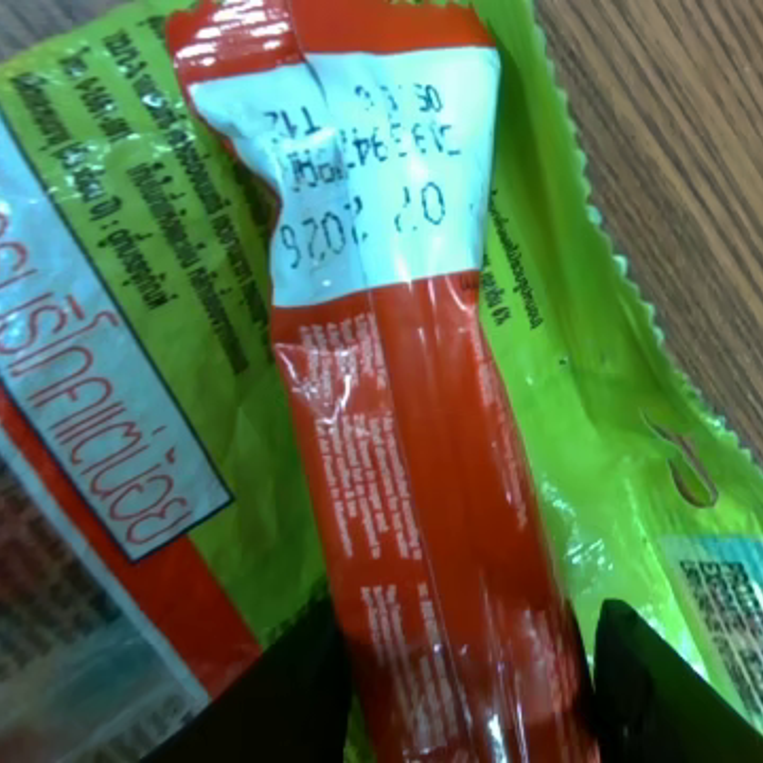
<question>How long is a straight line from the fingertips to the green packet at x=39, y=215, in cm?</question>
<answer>About 7.2 cm.</answer>
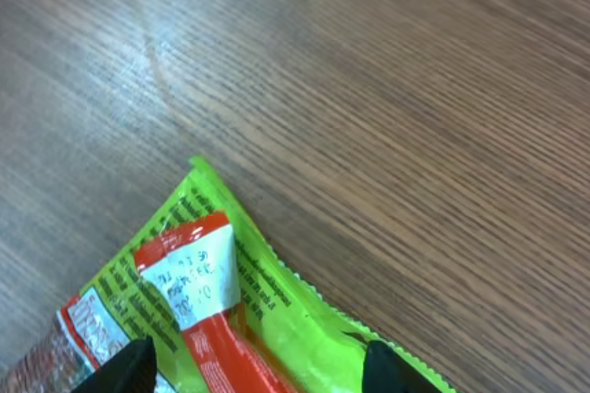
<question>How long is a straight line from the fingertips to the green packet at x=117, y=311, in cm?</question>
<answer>About 6.9 cm.</answer>
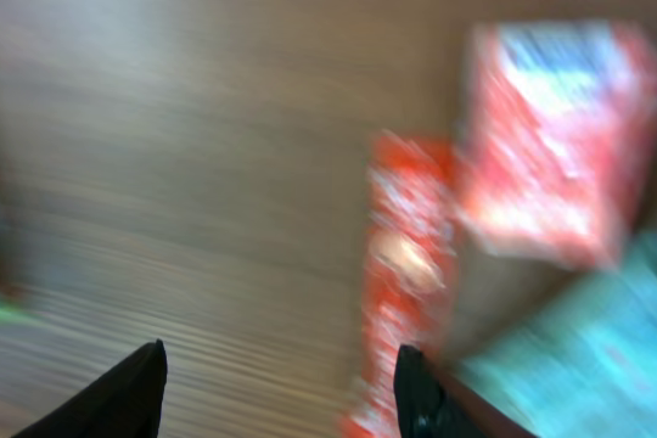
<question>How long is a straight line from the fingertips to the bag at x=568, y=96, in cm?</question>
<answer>About 13.7 cm.</answer>
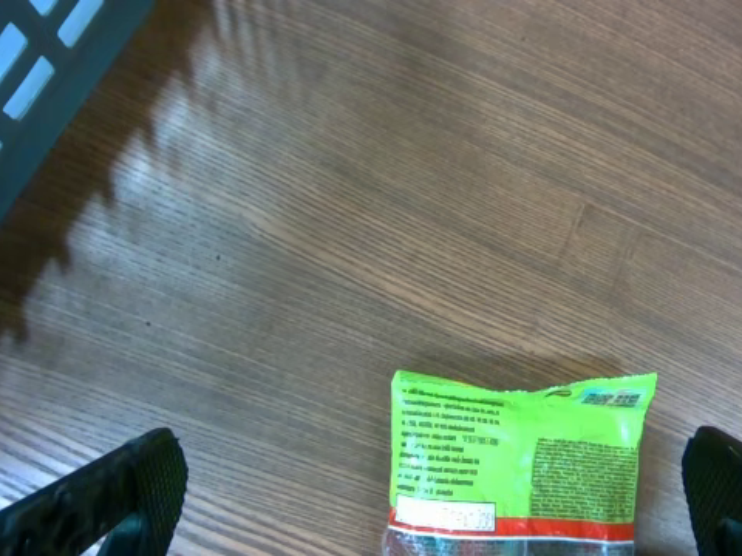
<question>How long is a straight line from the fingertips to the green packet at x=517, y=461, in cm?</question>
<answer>About 15.8 cm.</answer>
